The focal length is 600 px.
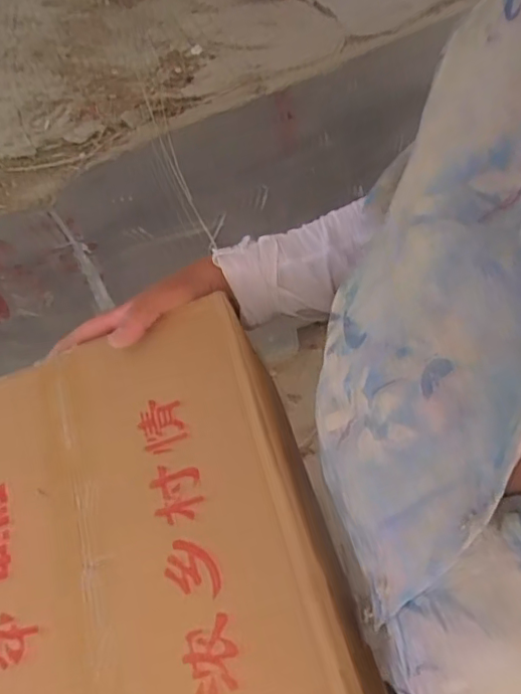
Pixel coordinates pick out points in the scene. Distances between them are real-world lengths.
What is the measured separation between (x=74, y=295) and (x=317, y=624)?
0.821 m

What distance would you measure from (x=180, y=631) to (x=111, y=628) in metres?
0.048

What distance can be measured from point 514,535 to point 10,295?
0.943 metres

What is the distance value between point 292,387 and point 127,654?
1136mm

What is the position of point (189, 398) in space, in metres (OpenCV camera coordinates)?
(-0.054, 0.039, 0.456)

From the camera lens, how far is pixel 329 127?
968mm

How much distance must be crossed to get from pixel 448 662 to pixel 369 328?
0.161 meters

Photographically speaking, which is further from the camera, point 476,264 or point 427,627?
point 427,627

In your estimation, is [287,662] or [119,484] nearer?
[287,662]

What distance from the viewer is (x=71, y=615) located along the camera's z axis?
40.3cm

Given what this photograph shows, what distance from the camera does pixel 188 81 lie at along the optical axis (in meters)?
0.911

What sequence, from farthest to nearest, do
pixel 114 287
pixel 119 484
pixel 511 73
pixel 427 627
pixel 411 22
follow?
pixel 114 287, pixel 411 22, pixel 119 484, pixel 427 627, pixel 511 73

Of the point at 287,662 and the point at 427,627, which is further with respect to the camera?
the point at 287,662

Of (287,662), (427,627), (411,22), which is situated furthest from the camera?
(411,22)

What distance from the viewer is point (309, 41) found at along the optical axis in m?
0.916

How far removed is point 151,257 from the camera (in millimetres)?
1055

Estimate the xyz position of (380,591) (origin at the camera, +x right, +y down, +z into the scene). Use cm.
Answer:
(6.4, 13.0, 32.8)

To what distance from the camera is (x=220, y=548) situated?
1.312ft

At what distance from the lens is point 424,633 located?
0.932 feet

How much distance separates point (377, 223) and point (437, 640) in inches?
9.59

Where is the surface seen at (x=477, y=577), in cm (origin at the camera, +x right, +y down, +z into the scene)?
(9.1, 9.6, 25.7)

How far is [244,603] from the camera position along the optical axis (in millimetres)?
381

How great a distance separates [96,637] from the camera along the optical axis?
1.290ft
